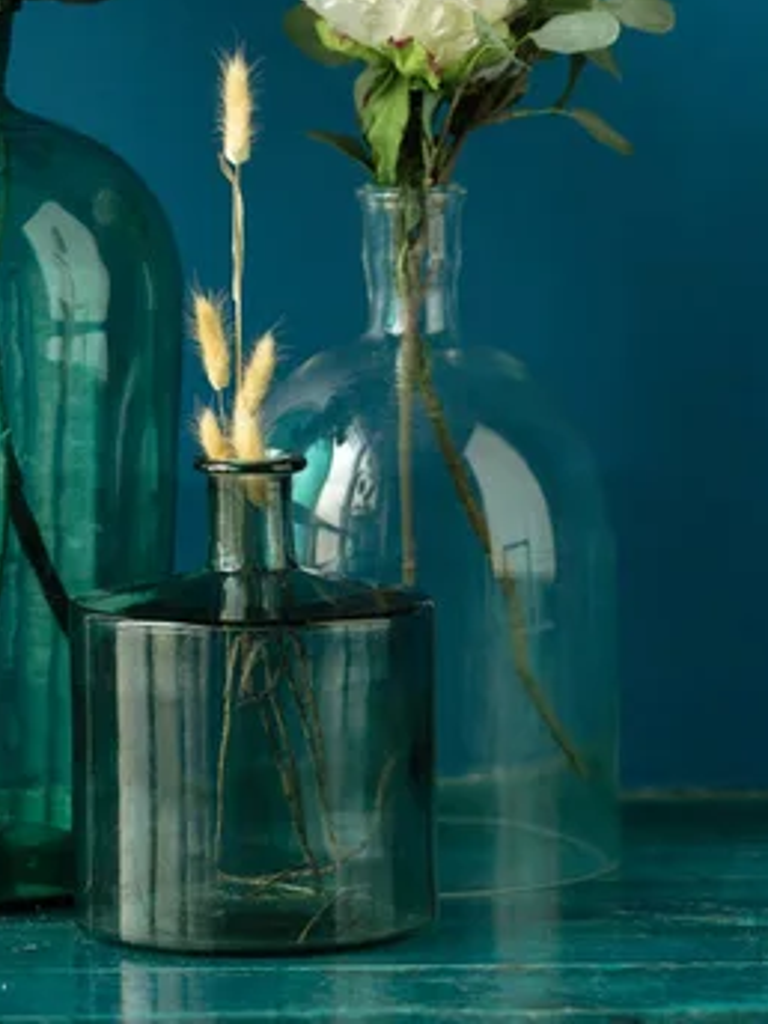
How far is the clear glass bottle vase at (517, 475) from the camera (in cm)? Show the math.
Edge pixels: (358, 195), (619, 821)
Physical span ≈ 32.9 cm
Apparent span = √((619 - 358)² + (821 - 195)²) = 678 px
Focal length ≈ 4870 px
Depth = focal length × physical span / apparent span = 4870 × 32.9 / 678 = 236.3 cm
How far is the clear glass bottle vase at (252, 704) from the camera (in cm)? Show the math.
Edge pixels: (252, 461), (252, 954)
Physical span ≈ 22.3 cm
Apparent span = 954 - 461 = 493 px
Depth = focal length × physical span / apparent span = 4870 × 22.3 / 493 = 220.3 cm
